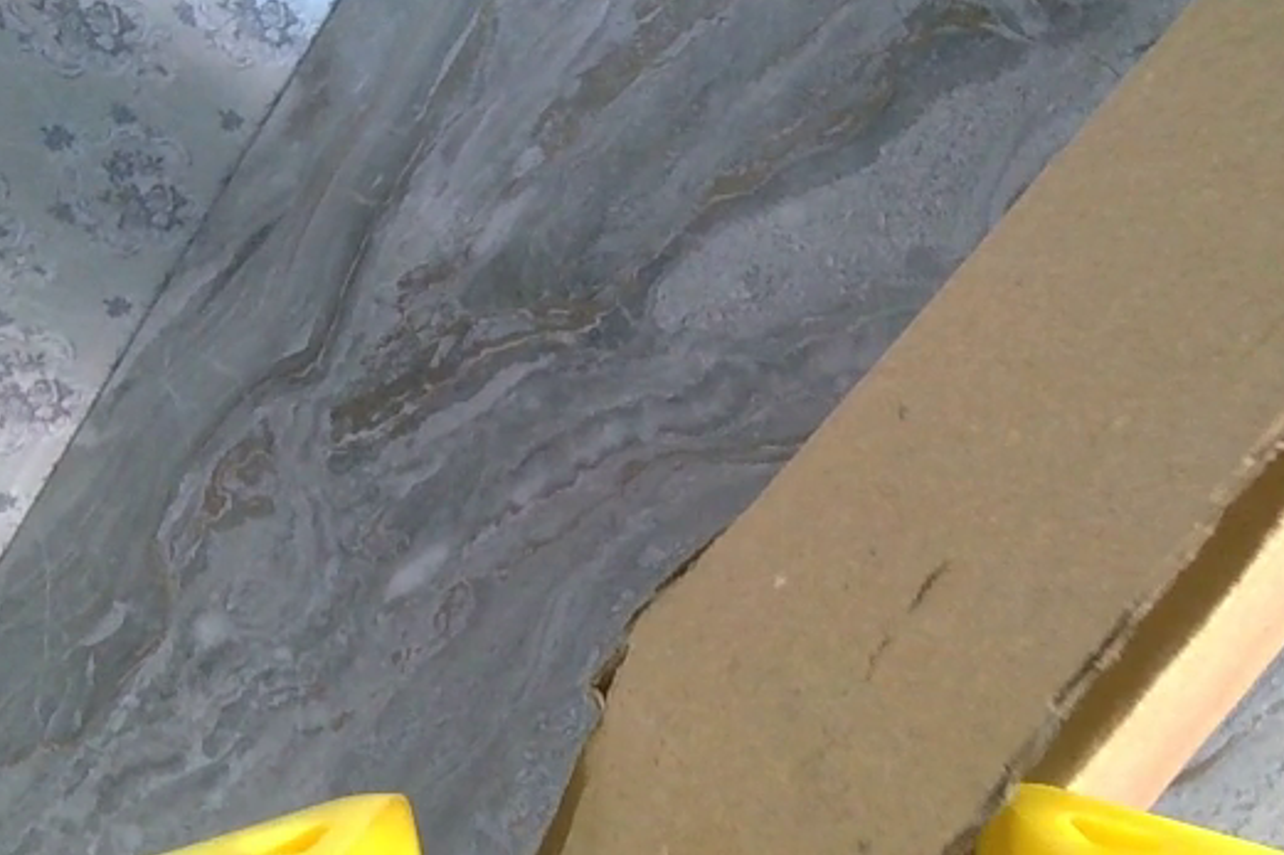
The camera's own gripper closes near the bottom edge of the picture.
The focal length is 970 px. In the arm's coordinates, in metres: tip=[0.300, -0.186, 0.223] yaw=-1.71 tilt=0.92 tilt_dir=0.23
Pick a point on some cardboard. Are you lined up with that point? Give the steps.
Cardboard: at (1056, 530)
Going straight down, the gripper lands at: (713, 847)
Offset right in the image: about 0.037 m
Offset up in the image: about 0.027 m
Image right, in the arm's axes = (cos(yaw), sin(yaw)) = (cos(-1.71), sin(-1.71)) = (-0.139, -0.990)
Image up, in the arm's axes = (-sin(yaw), cos(yaw)) = (0.990, -0.139)
Move = offset right * image right + offset up * image up = 0.037 * (-0.139, -0.990) + 0.027 * (0.990, -0.139) = (0.022, -0.040) m
Target = tip + move = (0.300, -0.186) + (0.022, -0.040) = (0.322, -0.226) m
Distance to move = sqrt(0.022^2 + (-0.040)^2) = 0.046 m
Lined up (within 0.02 m)? 0.046 >= 0.02, so no
